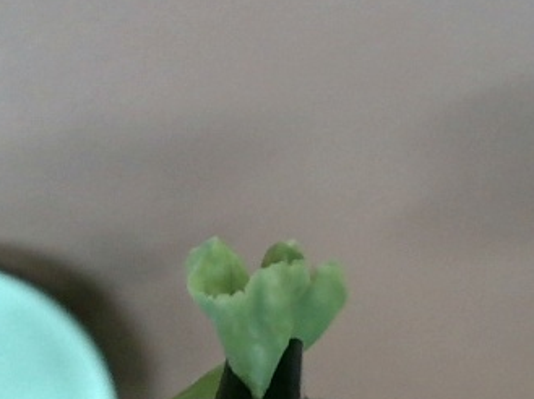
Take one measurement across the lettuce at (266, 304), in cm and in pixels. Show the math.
Real size ≈ 3.9 cm
Opposite edges: (201, 244), (311, 346)
Apparent size = √((311 - 201)² + (346 - 244)²) = 150 px
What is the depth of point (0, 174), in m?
0.36
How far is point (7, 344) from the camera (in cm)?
37.1
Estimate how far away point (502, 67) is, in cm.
34.7
